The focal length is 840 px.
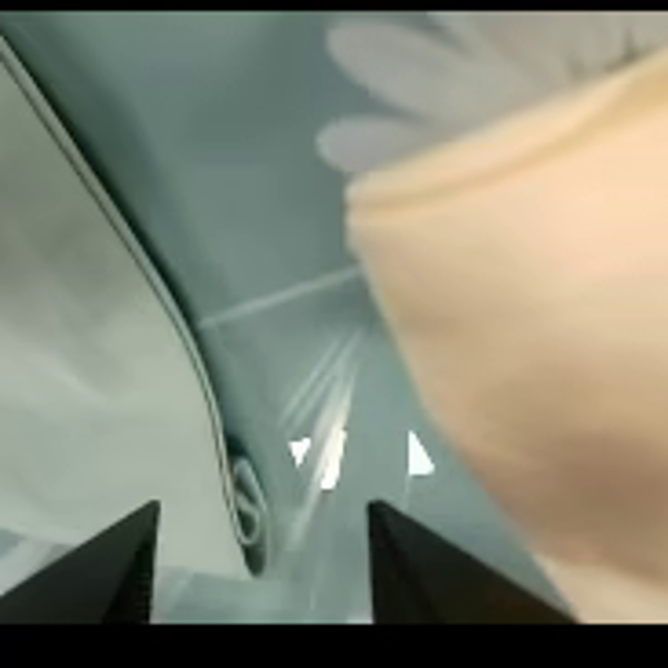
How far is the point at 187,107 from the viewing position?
0.188 meters

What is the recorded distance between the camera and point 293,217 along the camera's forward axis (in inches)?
7.79

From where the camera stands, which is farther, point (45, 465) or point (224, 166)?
point (45, 465)

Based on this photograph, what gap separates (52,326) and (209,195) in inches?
2.91

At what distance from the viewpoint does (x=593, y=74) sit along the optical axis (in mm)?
159

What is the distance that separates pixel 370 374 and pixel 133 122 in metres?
0.086

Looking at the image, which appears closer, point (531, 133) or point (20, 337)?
point (531, 133)

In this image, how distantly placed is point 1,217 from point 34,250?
0.012 metres

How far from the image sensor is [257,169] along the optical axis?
0.194 metres

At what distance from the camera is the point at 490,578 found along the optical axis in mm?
151

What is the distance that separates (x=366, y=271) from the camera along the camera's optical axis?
0.199 meters

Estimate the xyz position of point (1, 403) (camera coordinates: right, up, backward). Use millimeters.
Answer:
(-110, -23, -268)

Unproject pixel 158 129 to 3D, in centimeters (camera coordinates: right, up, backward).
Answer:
(-4.1, 4.8, -19.4)

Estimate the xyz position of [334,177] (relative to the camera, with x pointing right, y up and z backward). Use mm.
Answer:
(0, 35, -188)

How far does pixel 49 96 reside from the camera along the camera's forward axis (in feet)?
0.665

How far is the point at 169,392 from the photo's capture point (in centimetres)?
24.1

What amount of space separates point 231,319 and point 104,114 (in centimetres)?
6.1

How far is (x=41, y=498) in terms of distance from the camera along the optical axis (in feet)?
0.969

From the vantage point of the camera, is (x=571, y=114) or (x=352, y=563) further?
(x=352, y=563)

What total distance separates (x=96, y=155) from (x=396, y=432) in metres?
0.106

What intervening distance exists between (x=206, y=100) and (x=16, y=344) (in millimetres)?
109
